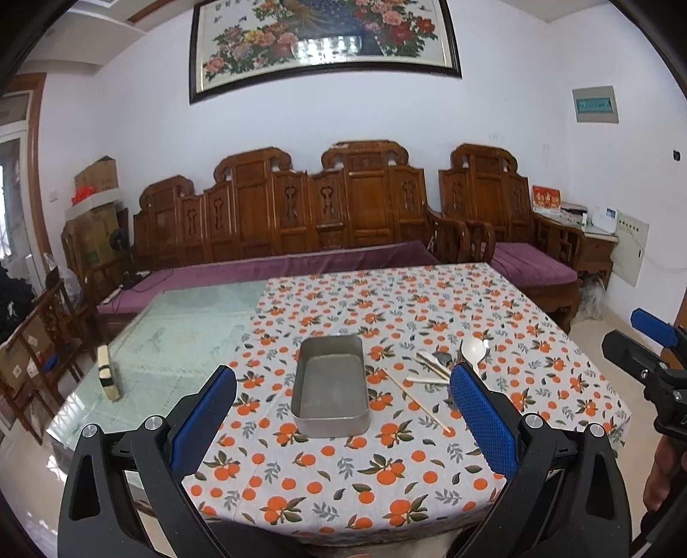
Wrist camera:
**In this image, is the point at x=342, y=97 over 0.81 metres away from the camera? (yes/no)**
Yes

**What is the true 3D distance from the point at x=343, y=150 to the point at x=139, y=285 in metres?**
~1.54 metres

**Determine the distance from the point at x=301, y=187 to the point at x=345, y=117. Answer in metres.**
Around 0.52 metres, point to point.

